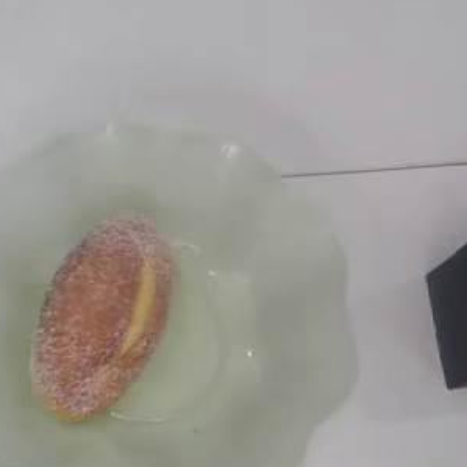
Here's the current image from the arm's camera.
**Question:** In a smallest-to-largest lineup, would putting the bread at <100, 314> after the plate at <285, 328> be a mistake?
**Answer:** Yes.

**Question:** When adding a border on one side to centre the bread at <100, 314>, which side is left without a border, right or left?
**Answer:** Right.

**Question:** After setting the jaws for the bread at <100, 314> and then reaching for the plate at <285, 328>, is the jaw gap too narrow or too wide?
**Answer:** Too narrow.

